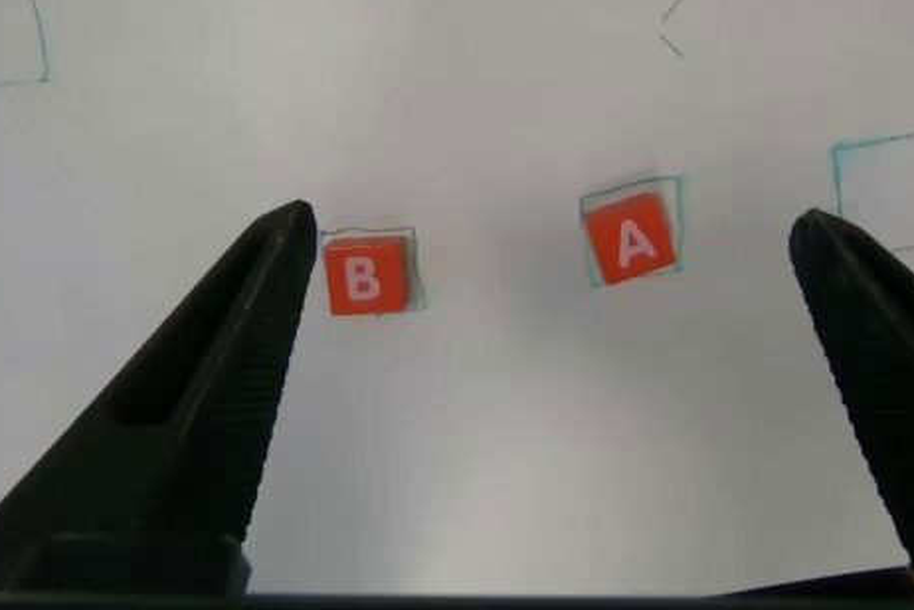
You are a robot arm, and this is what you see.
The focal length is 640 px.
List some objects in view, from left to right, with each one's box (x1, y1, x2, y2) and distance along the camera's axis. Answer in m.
- red letter block: [324, 236, 408, 315]; 0.257 m
- red letter block: [586, 192, 677, 285]; 0.254 m

